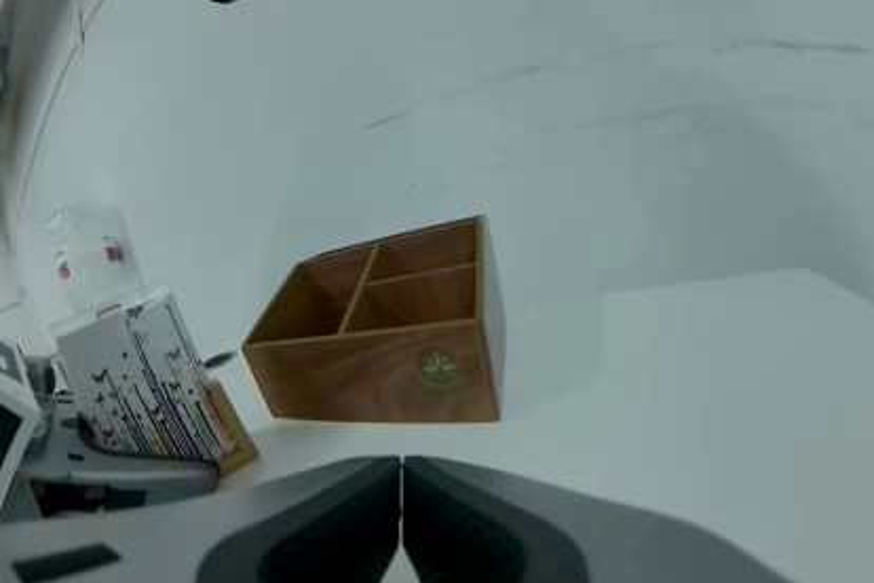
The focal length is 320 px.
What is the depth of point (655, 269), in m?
0.429
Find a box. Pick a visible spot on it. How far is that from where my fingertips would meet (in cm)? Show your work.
Where the fingertips would meet: at (373, 448), depth ≈ 10.7 cm
Box: at (330, 360), depth ≈ 22.0 cm
Forward = object depth - fingertip depth = 22.0 - 10.7 = 11.3 cm
Right of the fingertips ≈ -3.7 cm
Down from the fingertips ≈ -0.9 cm
Distance = √(forward² + right² + down²) = √(11.3² + (-3.7)² + (-0.9)²) = 11.9 cm
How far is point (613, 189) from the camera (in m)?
0.420
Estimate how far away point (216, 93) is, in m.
0.644
